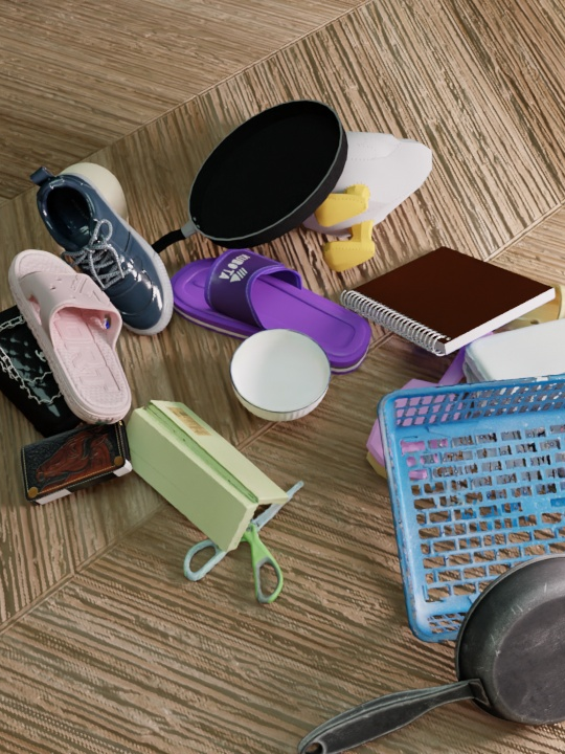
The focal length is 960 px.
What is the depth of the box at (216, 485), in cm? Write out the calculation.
Edge pixels: (132, 412), (253, 519)
True span across the line of sight ≈ 18.1 cm
Span in the image = √((253 - 132)² + (519 - 412)²) = 162 px
Depth = focal length × true span / span in the image = 960 × 18.1 / 162 = 107.3 cm
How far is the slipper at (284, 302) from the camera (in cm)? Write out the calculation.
Edge pixels: (174, 274), (370, 343)
True span across the line of sight ≈ 25.7 cm
Span in the image = √((370 - 174)² + (343 - 274)²) = 208 px
Depth = focal length × true span / span in the image = 960 × 25.7 / 208 = 118.6 cm
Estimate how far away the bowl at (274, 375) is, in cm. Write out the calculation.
Edge pixels: (230, 375), (331, 375)
True span across the line of sight ≈ 11.9 cm
Span in the image = 331 - 230 = 101 px
Depth = focal length × true span / span in the image = 960 × 11.9 / 101 = 113.1 cm
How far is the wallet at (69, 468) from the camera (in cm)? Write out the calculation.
Edge pixels: (23, 479), (127, 441)
True span across the line of sight ≈ 12.4 cm
Span in the image = √((127 - 23)² + (479 - 441)²) = 111 px
Depth = focal length × true span / span in the image = 960 × 12.4 / 111 = 107.2 cm
